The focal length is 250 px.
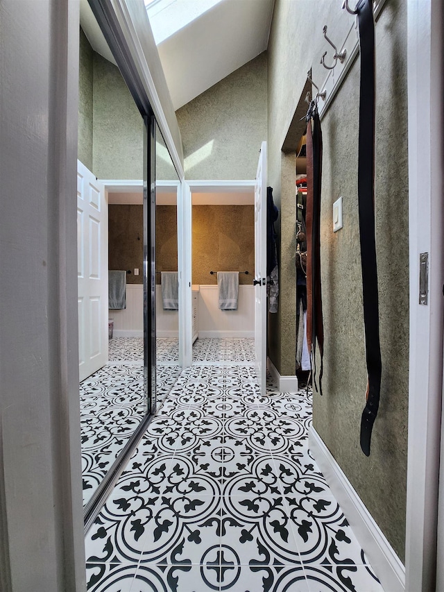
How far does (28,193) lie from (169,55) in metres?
2.50

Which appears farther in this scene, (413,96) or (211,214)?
(211,214)

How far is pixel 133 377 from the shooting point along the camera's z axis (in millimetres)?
1620

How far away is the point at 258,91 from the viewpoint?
9.05 feet

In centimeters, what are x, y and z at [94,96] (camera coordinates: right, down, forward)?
(-62, -97, 124)

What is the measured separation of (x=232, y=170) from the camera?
2744 millimetres

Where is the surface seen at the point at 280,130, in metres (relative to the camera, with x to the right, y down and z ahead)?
(0.46, -1.31, 2.02)

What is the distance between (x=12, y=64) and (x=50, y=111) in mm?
82

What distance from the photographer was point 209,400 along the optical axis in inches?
73.9

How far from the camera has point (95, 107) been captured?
1.27 meters

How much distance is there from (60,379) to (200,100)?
3.19 m

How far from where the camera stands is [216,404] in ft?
5.96

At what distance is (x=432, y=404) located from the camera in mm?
517

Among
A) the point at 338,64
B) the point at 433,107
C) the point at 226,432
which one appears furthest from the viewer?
the point at 226,432

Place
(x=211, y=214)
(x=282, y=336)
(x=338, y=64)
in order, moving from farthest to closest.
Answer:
(x=211, y=214) → (x=282, y=336) → (x=338, y=64)

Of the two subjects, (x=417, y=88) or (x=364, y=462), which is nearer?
(x=417, y=88)

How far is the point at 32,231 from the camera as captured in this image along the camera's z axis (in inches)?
17.0

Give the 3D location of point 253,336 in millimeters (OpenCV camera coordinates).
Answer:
(550, 713, 4438)

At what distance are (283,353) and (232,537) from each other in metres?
1.29

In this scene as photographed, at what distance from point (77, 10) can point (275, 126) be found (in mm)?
2076

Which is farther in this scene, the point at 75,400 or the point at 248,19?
the point at 248,19

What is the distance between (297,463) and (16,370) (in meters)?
1.24

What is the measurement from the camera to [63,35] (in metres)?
0.48
